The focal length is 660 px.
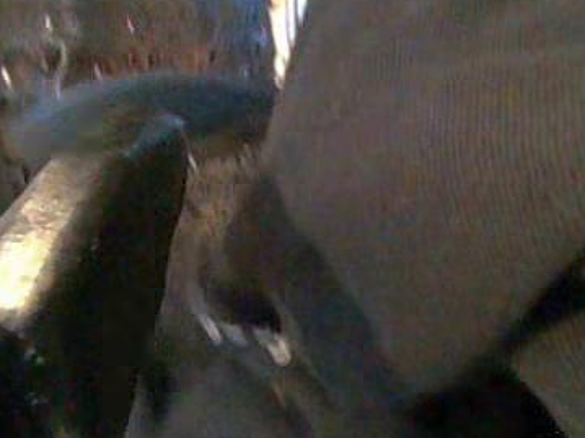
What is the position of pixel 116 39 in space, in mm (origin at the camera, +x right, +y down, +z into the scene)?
(-117, -119, 433)

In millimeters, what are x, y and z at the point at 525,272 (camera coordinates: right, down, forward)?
(24, 5, 68)

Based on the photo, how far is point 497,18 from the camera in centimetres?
8.8

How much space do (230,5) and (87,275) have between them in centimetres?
47.8

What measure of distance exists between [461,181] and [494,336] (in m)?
0.017

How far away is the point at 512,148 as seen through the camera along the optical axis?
6.9 centimetres

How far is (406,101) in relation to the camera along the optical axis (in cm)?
8.5

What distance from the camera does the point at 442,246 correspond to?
0.250 ft

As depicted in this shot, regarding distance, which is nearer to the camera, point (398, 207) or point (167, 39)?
point (398, 207)

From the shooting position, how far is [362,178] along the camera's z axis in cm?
8.8

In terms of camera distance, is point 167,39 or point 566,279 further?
point 167,39

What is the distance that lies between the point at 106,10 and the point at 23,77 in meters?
0.093

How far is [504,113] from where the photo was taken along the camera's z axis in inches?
2.83

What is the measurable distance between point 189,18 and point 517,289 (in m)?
0.456

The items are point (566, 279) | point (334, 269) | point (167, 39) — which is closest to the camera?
point (566, 279)

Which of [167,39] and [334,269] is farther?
[167,39]

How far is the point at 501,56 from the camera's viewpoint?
79 mm

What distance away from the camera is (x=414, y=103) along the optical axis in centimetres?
8.4

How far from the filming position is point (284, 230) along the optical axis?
102 mm

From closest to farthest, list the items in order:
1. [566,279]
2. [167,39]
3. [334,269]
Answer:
[566,279], [334,269], [167,39]

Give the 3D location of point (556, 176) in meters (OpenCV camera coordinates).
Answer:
(0.026, -0.004, 0.065)
